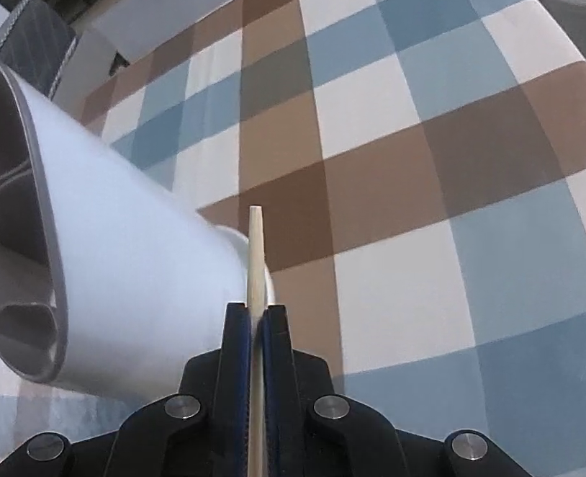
What's the z-distance of the white utensil holder near (116, 272) from the camera? [centimeters] Use a full sentence.
Answer: The scene depth at the white utensil holder near (116, 272) is 15 cm.
Depth to point (317, 139), please. [centimeters] Use a full sentence.
Answer: In camera coordinates, point (317, 139) has a depth of 28 cm.
depth check: point (278, 290) vs point (266, 10), which is farther
Use a full sentence.
Answer: In this photo, of point (278, 290) and point (266, 10), the more distant one is point (266, 10).
Need the farther of point (112, 337) and point (209, 132) from the camera. Use a full sentence.
Answer: Checking point (112, 337) against point (209, 132), the farther from the camera turns out to be point (209, 132).
Is the distance from the camera to point (174, 441) greater than the distance to point (435, 250)?
Answer: Nope
